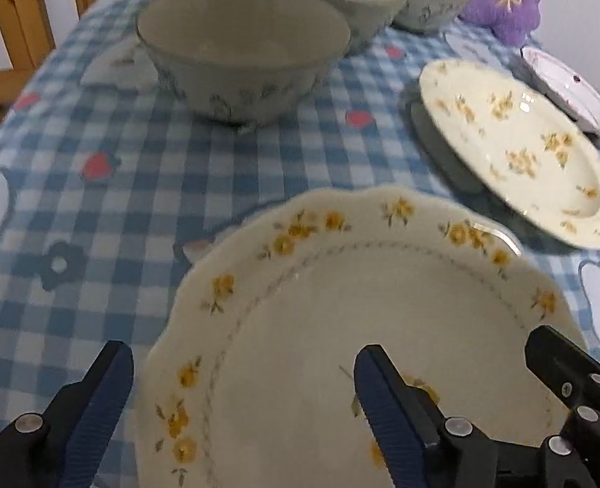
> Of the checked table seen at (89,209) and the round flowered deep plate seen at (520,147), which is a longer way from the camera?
the round flowered deep plate
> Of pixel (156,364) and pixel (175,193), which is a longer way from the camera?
pixel (175,193)
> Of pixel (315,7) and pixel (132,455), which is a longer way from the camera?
pixel (315,7)
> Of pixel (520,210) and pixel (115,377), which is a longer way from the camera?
pixel (520,210)
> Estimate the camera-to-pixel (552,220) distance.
20.3 centimetres
